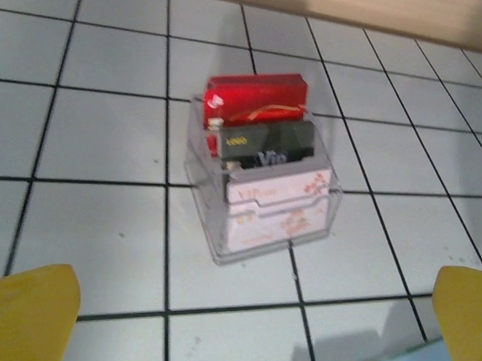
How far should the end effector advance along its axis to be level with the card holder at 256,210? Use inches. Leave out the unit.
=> 5.9
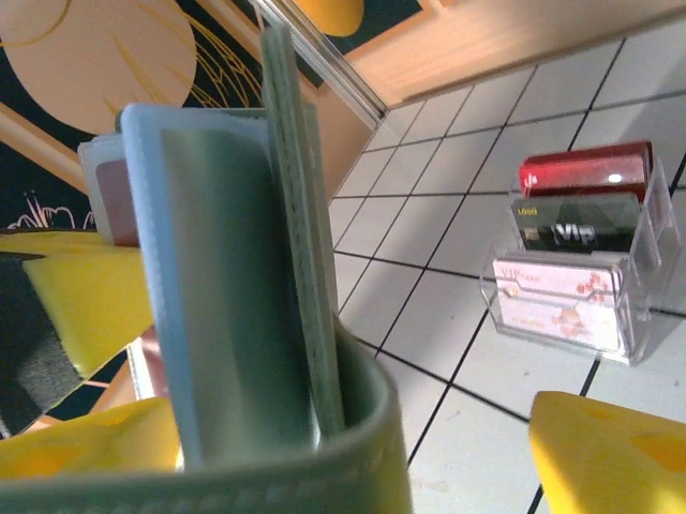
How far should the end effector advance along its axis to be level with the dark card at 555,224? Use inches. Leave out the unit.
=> 8.4
